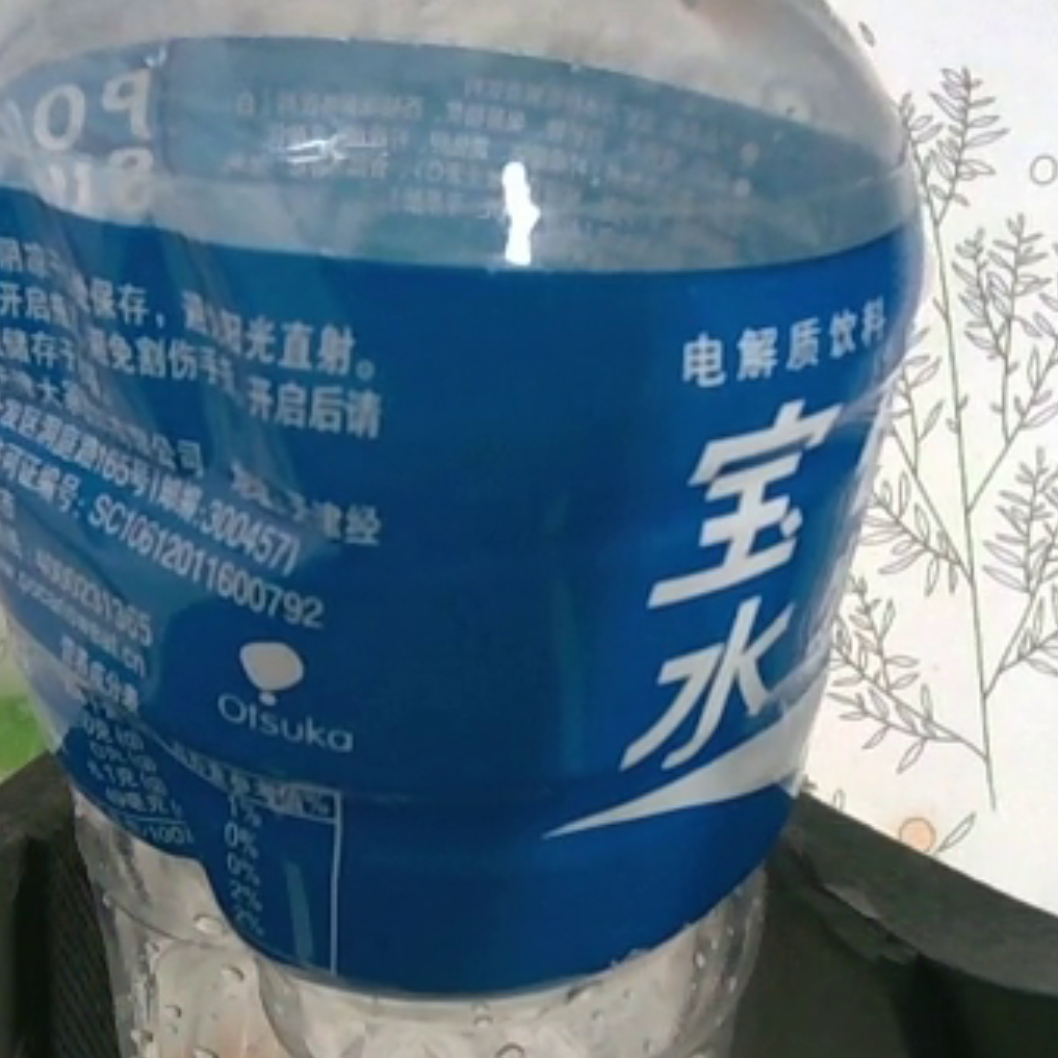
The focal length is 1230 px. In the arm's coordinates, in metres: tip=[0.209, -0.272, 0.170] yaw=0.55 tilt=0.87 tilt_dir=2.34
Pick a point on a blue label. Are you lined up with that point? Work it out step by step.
Blue label: pixel (416, 575)
Going straight down, the gripper lands at: (410, 724)
Error right in the image ≈ 0.024 m
Error up in the image ≈ 0.020 m
Image right, in the arm's axes = (cos(yaw), sin(yaw)) = (cos(0.55), sin(0.55)) = (0.853, 0.523)
Image up, in the arm's axes = (-sin(yaw), cos(yaw)) = (-0.523, 0.853)
Move = error right × image right + error up × image up = 0.024 × (0.853, 0.523) + 0.020 × (-0.523, 0.853) = (0.010, 0.030) m
New position = tip + move = (0.209, -0.272) + (0.010, 0.030) = (0.219, -0.242) m
Length of the move = √(0.010² + 0.030²) = 0.032 m
Lined up (within 0.02 m)? 0.032 ≥ 0.02, so no
